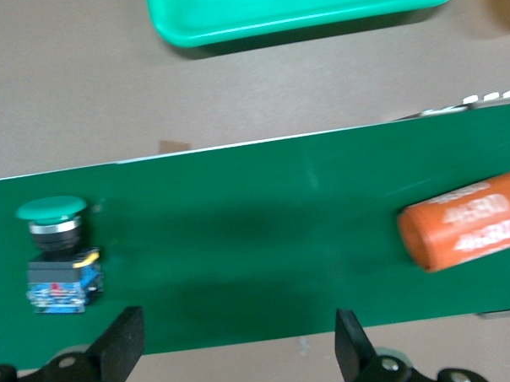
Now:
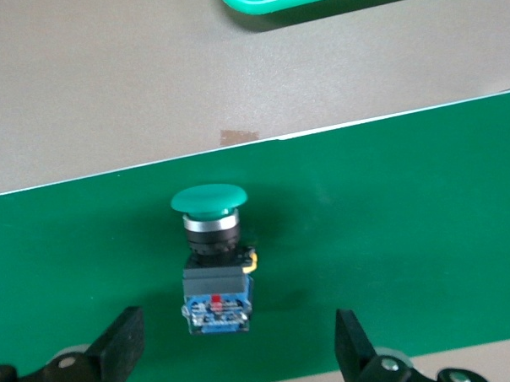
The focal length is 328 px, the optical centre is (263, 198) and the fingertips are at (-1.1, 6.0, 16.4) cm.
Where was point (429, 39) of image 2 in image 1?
[338, 72]
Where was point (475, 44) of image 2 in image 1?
[377, 79]
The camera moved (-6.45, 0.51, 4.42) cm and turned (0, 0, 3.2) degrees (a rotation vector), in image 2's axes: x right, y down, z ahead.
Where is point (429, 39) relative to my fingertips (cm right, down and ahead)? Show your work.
In image 1: (338, 72)
Lens distortion: small
With the camera's turn undone = (338, 72) rotated by (0, 0, -3.2) degrees = (331, 68)
Parallax in x = 331 - 429 = -98 px
Pixels from centre = 331 - 263 = 68 px
Depth = (focal length * move right - pixels from centre * move ahead) / parallax = (328 * (-6.45) - 68 * 4.42) / (-98) = (-2115.6 - 300.56) / (-98) = -2416.16 / (-98) = 24.7 cm
Right of the camera ≈ 12.6 cm
Down from the camera ≈ -12.2 cm
Offset = (right, down, depth) - fingertips = (12.6, -12.2, 24.7) - (-1.1, 6.0, 16.4) = (13.7, -18.2, 8.3) cm
If I closed now, would that point be between the fingertips? no
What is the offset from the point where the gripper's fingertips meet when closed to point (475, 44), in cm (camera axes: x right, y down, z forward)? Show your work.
In image 1: (377, 79)
Lens distortion: small
With the camera's turn undone = (377, 79) rotated by (0, 0, -3.2) degrees = (370, 73)
Parallax in x = 370 - 475 = -105 px
Pixels from centre = 370 - 263 = 107 px
Depth = (focal length * move right - pixels from centre * move ahead) / parallax = (328 * (-6.45) - 107 * 4.42) / (-105) = (-2115.6 - 472.94) / (-105) = -2588.54 / (-105) = 24.7 cm
Right of the camera ≈ 16.2 cm
Down from the camera ≈ -11.8 cm
Offset = (right, down, depth) - fingertips = (16.2, -11.8, 24.7) - (-1.1, 6.0, 16.4) = (17.3, -17.8, 8.3) cm
If I closed now, would that point be between the fingertips? no
